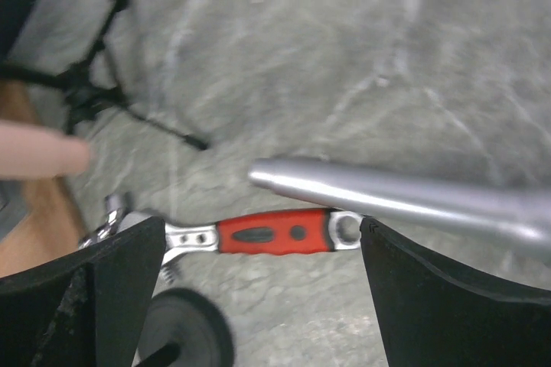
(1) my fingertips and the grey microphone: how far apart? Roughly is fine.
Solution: The grey microphone is 187 millimeters away.
